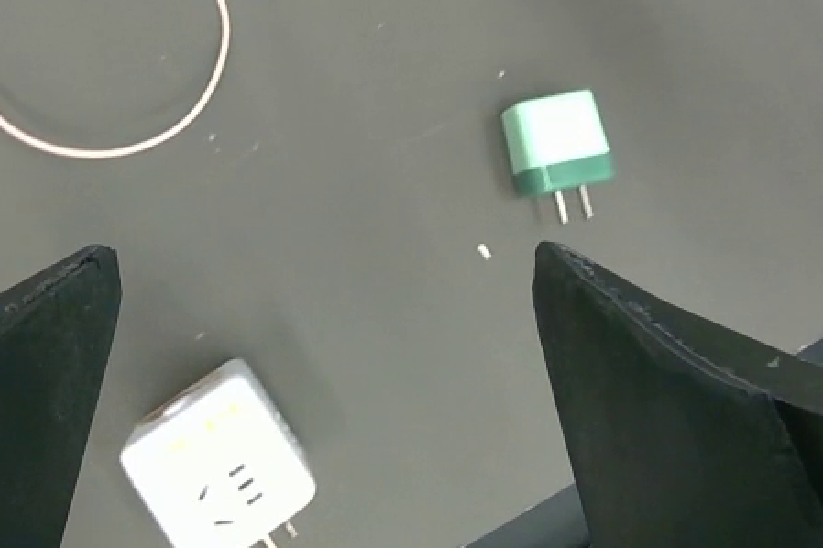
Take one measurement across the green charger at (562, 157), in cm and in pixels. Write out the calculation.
Physical size ≈ 4.6 cm
Edge pixels: (509, 168), (608, 148)
Size in pixels = √((608 − 509)² + (168 − 148)²) = 101 px
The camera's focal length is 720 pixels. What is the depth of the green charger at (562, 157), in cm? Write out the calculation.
Depth = focal length × physical size / size in pixels = 720 × 4.6 / 101 = 32.8 cm
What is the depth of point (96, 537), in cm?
31.6
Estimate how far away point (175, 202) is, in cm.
33.8
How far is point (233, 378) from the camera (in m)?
0.28
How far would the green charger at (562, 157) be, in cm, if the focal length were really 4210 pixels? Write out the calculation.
Depth = focal length × physical size / size in pixels = 4210 × 4.6 / 101 = 191.7 cm
